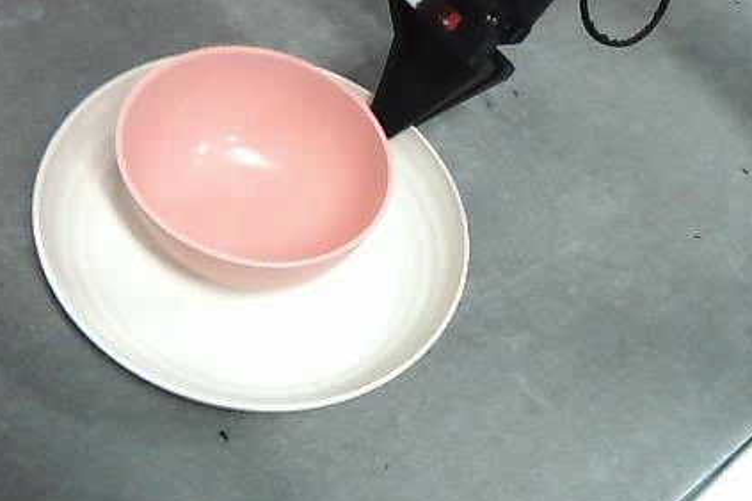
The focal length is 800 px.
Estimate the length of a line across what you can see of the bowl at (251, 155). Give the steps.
Physical span ≈ 12.8 cm
Opposite edges: (118, 157), (388, 157)
Span in pixels = 388 - 118 = 270 px
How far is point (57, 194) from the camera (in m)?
0.377
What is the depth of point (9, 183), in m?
0.397
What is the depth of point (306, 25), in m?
0.505
